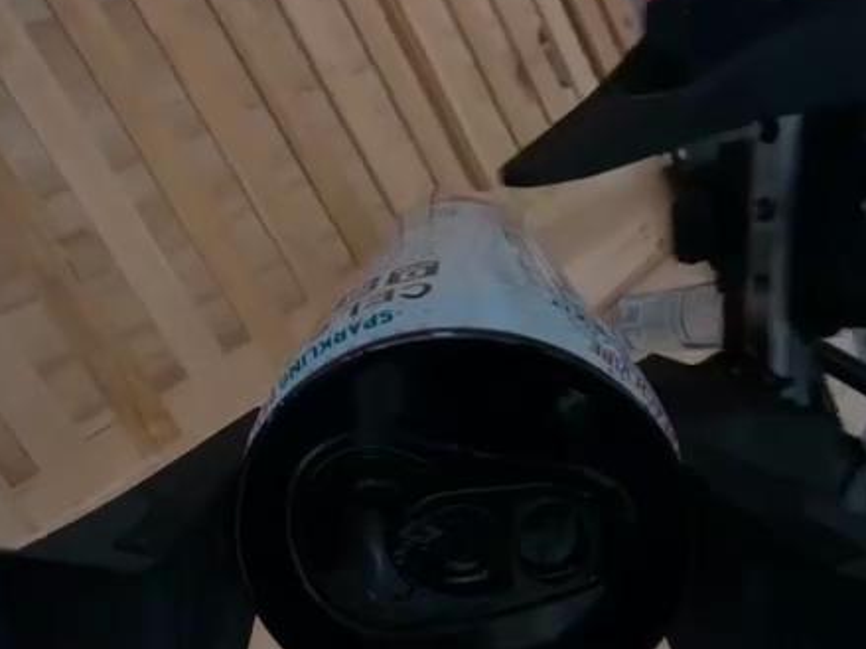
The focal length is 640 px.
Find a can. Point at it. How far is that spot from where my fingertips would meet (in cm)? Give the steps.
Where the fingertips would meet: pixel (458, 443), depth ≈ 11.0 cm
Can: pixel (462, 531), depth ≈ 8.2 cm
Ahead = object depth − fingertip depth = 8.2 − 11.0 = -2.8 cm
Right of the fingertips ≈ -0.2 cm
Down from the fingertips ≈ 0.7 cm
Distance = √(ahead² + right² + down²) = √((-2.8)² + (-0.2)² + 0.7²) = 2.9 cm
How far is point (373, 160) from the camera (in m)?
0.27
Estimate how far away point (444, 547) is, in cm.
8.3
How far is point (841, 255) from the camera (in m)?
0.17
